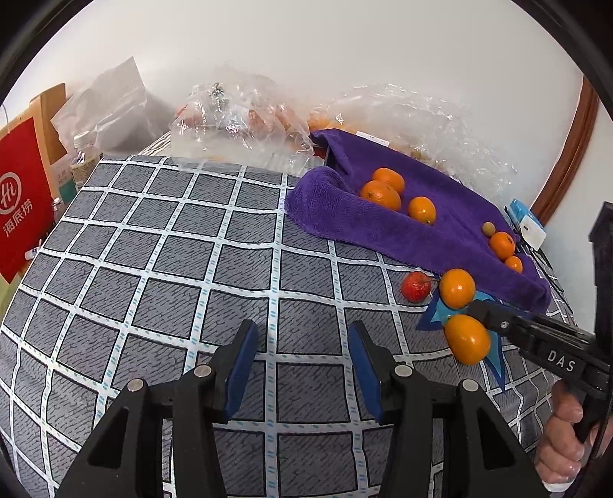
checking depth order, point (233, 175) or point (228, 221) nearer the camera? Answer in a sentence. The nearer one is point (228, 221).
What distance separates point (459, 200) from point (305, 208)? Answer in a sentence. That's roughly 303 millimetres.
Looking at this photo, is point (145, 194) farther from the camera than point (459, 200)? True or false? false
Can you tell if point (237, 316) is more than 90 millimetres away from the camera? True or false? true
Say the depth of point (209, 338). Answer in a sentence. It's about 113 millimetres away.
